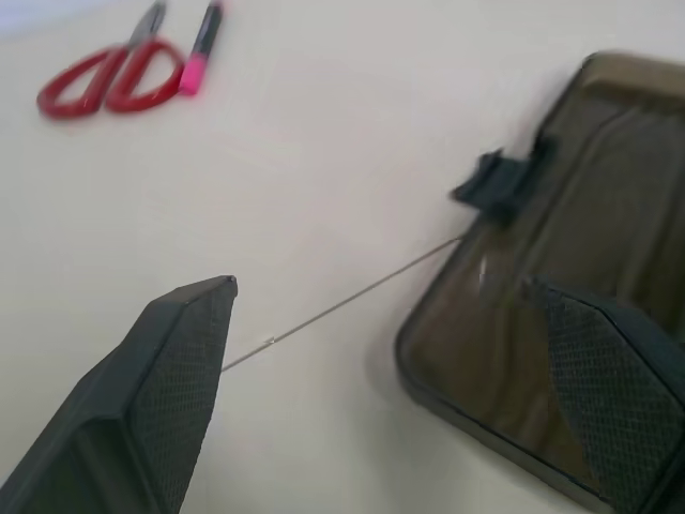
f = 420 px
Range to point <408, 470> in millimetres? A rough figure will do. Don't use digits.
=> One hundred twenty millimetres.
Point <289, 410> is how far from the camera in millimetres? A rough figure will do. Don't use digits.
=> One hundred thirty-four millimetres.
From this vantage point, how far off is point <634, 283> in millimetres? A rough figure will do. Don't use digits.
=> One hundred forty-seven millimetres.
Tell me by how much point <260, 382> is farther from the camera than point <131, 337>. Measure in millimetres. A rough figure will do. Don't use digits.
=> Seventy-five millimetres.
